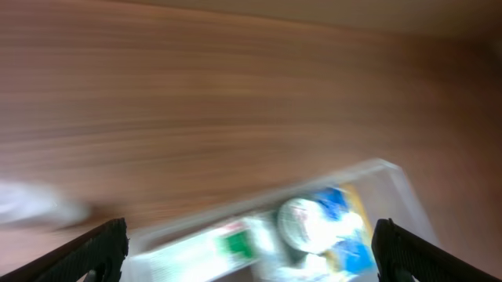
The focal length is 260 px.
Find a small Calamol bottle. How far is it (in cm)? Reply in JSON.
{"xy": [32, 203], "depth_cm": 27.6}
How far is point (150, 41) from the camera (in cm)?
40.2
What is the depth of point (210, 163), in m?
0.350
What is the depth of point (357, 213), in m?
0.341
